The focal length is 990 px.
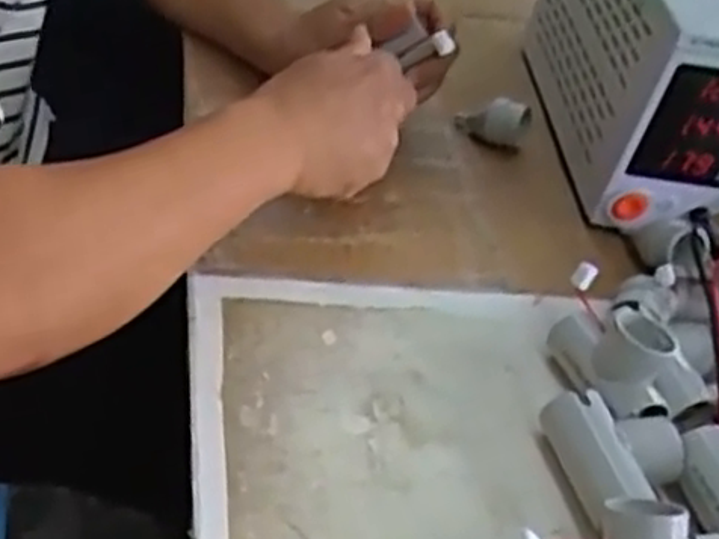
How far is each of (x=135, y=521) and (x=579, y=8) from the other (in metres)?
0.858

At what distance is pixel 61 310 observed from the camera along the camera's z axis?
1.438 ft

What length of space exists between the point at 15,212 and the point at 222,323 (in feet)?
0.555

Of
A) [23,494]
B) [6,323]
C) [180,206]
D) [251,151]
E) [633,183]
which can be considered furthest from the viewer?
[23,494]

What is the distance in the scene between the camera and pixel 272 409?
0.531 metres

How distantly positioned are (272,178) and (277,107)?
0.136ft

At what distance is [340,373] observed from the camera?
1.856 feet

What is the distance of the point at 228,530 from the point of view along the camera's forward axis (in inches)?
18.44

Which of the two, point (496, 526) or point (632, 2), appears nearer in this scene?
point (496, 526)

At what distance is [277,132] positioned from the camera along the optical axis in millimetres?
572

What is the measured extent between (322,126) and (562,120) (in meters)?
0.263

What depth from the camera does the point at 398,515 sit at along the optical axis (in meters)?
0.495

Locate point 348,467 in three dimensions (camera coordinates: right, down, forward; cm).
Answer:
(-0.6, 10.2, 51.3)

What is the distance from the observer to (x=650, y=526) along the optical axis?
18.47 inches

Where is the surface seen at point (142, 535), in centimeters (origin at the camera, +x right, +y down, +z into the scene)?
(-28.7, 35.5, 128.4)

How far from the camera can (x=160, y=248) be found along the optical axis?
1.594 ft

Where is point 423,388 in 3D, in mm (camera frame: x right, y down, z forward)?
(36, 69, 579)

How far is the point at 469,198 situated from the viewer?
731mm

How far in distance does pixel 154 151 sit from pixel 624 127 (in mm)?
324

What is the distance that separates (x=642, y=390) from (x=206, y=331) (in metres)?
0.240

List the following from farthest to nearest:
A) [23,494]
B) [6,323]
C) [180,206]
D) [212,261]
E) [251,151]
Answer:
[23,494]
[212,261]
[251,151]
[180,206]
[6,323]

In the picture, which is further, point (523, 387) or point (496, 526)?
point (523, 387)
